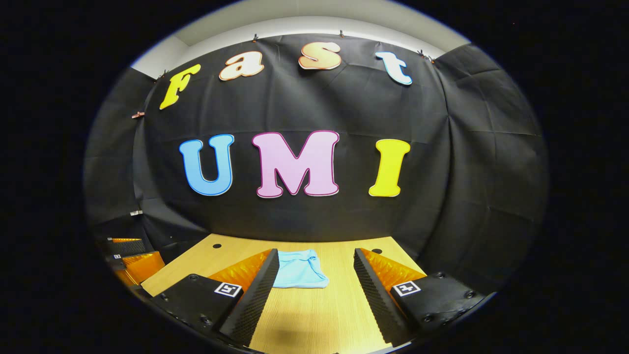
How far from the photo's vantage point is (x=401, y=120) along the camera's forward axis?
633 mm

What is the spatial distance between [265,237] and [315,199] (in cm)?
39.1

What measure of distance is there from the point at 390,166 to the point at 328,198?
13.26 inches

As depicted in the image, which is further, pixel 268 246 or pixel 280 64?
pixel 268 246

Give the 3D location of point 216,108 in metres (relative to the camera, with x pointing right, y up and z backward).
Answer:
(-0.477, 0.398, -0.573)

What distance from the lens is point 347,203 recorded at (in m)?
0.721

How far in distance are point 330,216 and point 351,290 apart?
0.409m

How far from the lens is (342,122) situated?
630mm

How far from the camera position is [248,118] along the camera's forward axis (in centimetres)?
60.6

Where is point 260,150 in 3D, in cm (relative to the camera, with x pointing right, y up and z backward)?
(-23.5, 14.8, -63.8)

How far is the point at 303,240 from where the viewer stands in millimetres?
798

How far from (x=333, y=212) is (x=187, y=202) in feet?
2.587

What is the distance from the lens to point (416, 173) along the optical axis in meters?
0.690

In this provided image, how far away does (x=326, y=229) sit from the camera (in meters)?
0.769

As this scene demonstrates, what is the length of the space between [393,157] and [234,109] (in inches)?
30.93

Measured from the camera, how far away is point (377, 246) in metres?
0.723

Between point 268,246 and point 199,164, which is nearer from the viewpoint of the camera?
point 199,164

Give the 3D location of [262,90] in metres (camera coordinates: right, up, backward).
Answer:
(-0.242, 0.469, -0.576)

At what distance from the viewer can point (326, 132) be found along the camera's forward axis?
632 mm

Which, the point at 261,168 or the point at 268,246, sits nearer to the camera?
the point at 261,168

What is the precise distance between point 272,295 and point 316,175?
0.576m
